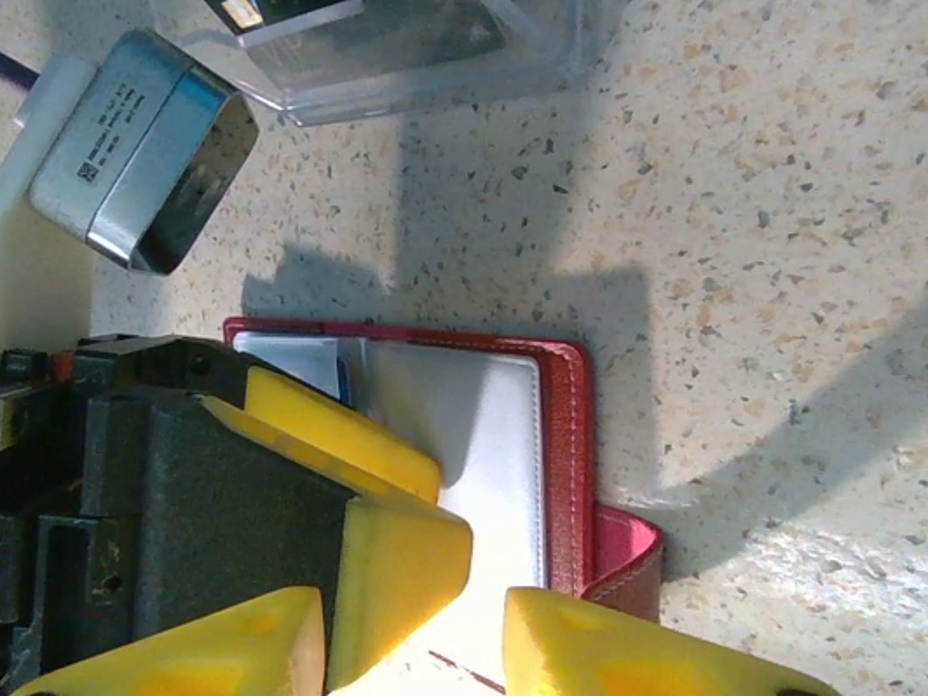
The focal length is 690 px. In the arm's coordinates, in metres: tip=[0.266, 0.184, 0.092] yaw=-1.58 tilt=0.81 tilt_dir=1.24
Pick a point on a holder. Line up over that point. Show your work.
Holder: at (571, 449)
Spot straight below the gripper: (678, 460)
Error right in the picture ≈ -0.023 m
Error up in the picture ≈ -0.001 m
Picture right, in the arm's axes = (cos(yaw), sin(yaw)) = (cos(-1.58), sin(-1.58)) = (-0.009, -1.000)
Picture up, in the arm's axes = (-sin(yaw), cos(yaw)) = (1.000, -0.009)
Move = error right × picture right + error up × picture up = -0.023 × (-0.009, -1.000) + (-0.001) × (1.000, -0.009) = (-0.001, 0.023) m
Goal = tip + move = (0.266, 0.184) + (-0.001, 0.023) = (0.265, 0.207) m
Distance to move = √((-0.001)² + 0.023²) = 0.023 m
Lined up to begin with (within 0.02 m)? 0.023 ≥ 0.02, so no
